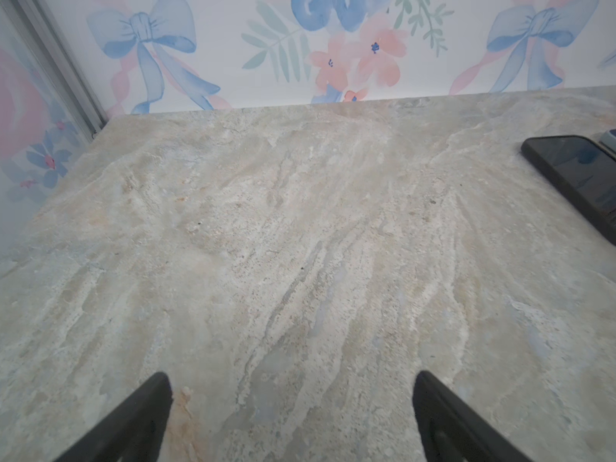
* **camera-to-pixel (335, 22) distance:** 37 cm
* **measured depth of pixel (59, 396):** 15 cm
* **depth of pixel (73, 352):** 17 cm
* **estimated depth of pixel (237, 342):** 18 cm
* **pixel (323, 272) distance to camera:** 22 cm
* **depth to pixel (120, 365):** 17 cm
